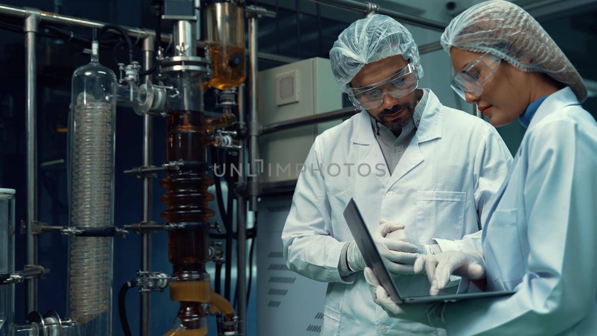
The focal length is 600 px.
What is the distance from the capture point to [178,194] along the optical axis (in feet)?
5.81

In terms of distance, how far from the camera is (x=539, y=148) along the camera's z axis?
86cm

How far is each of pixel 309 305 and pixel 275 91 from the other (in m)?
0.77

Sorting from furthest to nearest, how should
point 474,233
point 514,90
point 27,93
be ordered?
point 27,93 > point 474,233 > point 514,90

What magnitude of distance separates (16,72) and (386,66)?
48.7 inches

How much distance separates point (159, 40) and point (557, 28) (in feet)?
5.59

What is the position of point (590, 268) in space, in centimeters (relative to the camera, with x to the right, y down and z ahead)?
(40, 14, 81)

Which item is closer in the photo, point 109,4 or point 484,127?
point 484,127

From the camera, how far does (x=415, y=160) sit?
141cm

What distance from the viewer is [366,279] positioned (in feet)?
3.83

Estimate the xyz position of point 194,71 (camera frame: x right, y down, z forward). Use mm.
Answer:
(-308, -284, 1762)

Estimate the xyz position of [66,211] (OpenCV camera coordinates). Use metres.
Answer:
(-0.78, 0.15, 2.00)

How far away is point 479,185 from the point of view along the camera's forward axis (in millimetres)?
1372

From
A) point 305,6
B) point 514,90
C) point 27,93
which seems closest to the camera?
point 514,90

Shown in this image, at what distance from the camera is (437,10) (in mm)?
2816

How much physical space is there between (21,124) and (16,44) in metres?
0.26

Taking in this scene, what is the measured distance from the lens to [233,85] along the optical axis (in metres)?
1.98

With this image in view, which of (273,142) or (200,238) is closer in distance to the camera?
(200,238)

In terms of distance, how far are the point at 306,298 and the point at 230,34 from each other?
0.91 meters

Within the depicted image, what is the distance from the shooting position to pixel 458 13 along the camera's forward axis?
2.78 meters

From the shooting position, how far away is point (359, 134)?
1.53 meters

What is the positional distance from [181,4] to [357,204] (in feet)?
2.69

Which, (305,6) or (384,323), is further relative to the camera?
(305,6)
